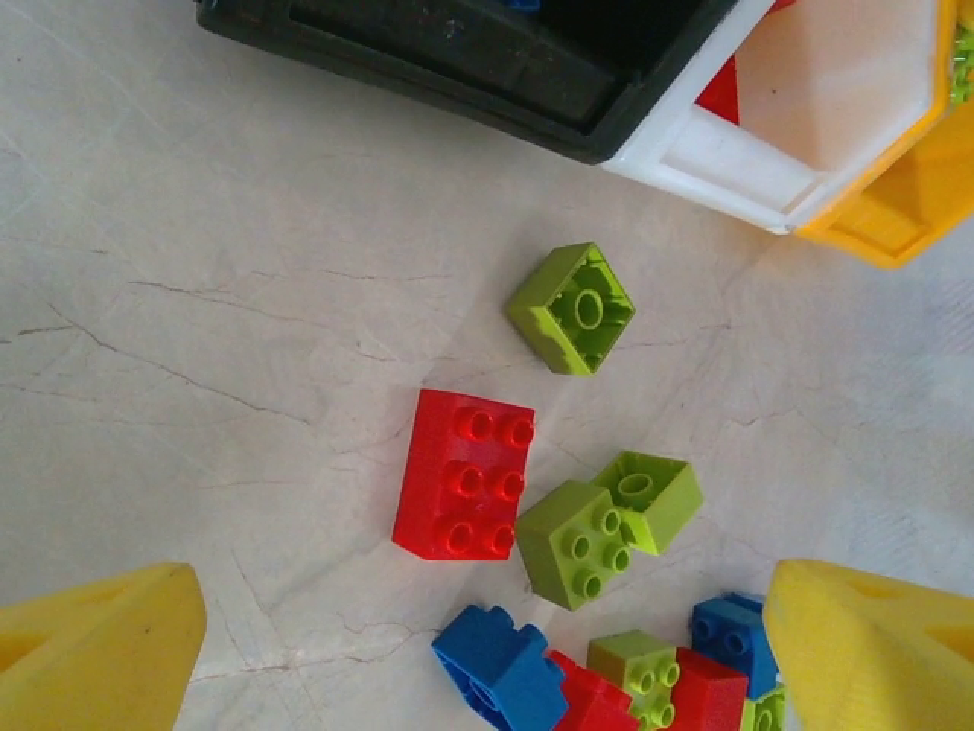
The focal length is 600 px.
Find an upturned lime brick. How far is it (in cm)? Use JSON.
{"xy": [574, 309], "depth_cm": 19.4}
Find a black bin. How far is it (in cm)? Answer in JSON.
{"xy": [455, 61], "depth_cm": 14.6}
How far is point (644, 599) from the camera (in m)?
0.258
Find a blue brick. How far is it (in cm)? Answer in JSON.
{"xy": [495, 667], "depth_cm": 17.4}
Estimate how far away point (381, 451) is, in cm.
17.8
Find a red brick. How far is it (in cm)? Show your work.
Pixel: (464, 475)
Edge pixels: (448, 561), (479, 398)
Apparent span = sqrt((479 - 448)^2 + (561 - 398)^2) = 166 px
True span: about 4.7 cm
Depth = focal length * true span / apparent span = 600 * 4.7 / 166 = 17.0 cm
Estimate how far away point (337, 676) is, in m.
0.172
